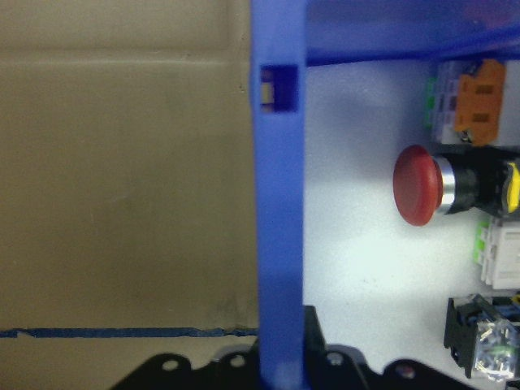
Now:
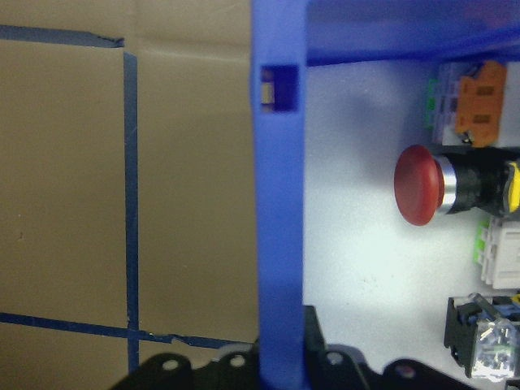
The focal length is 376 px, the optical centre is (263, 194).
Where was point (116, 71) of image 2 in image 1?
out of view
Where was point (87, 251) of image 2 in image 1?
out of view
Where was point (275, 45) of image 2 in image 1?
moved
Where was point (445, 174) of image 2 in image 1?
moved
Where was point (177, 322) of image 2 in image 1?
[22, 318]
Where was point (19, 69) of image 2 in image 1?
out of view
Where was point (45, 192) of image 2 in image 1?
out of view
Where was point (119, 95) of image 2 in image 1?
out of view
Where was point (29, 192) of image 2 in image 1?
out of view
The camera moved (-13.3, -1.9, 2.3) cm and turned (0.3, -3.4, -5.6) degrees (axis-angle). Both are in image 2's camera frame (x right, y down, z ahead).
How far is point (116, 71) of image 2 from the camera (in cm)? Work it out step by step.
In image 1: out of view, so can't triangulate
Depth by eye ≈ 28.0 cm
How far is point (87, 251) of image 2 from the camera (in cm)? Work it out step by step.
In image 1: out of view, so can't triangulate
Depth by eye ≈ 31.8 cm
